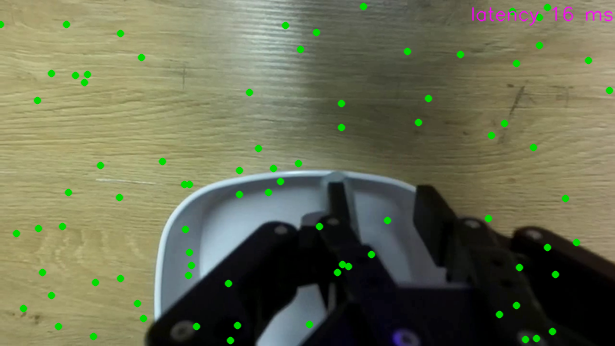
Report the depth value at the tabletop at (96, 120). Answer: Estimated at 258 millimeters.
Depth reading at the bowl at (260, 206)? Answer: 262 millimeters or so.
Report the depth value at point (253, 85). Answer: Looks like 254 millimeters.
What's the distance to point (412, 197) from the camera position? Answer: It's roughly 232 millimeters from the lens.
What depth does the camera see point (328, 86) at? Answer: Around 254 millimeters.
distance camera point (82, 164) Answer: Looks like 262 millimeters.
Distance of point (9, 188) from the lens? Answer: Depth: 264 millimeters.
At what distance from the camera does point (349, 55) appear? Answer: It's 251 millimeters away.
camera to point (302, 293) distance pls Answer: It's 268 millimeters away.
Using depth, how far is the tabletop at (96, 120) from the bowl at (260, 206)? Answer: Close to 135 millimeters.
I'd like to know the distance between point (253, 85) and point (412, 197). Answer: Somewhere around 135 millimeters.
